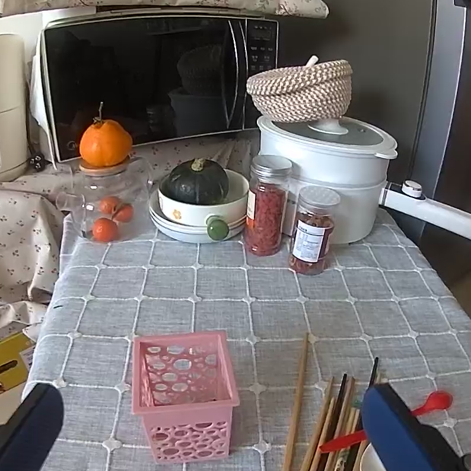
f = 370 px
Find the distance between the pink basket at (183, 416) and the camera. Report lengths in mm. Maybe 254 millimeters.
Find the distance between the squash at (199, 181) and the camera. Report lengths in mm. Maybe 546 millimeters.
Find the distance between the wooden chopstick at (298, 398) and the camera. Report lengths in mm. Maybe 355 millimeters.
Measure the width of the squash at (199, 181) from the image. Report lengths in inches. roughly 4.0 inches
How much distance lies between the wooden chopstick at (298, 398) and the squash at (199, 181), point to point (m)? I get 0.352 meters.
